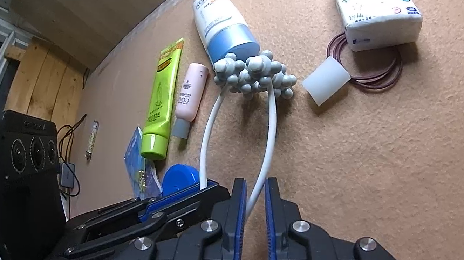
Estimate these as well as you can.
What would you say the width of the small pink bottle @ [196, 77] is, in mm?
20 millimetres

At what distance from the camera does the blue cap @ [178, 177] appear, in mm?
175 millimetres

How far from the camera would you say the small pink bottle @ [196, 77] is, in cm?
19.1 centimetres

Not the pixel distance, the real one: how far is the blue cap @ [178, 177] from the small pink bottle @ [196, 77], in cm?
9.1 centimetres

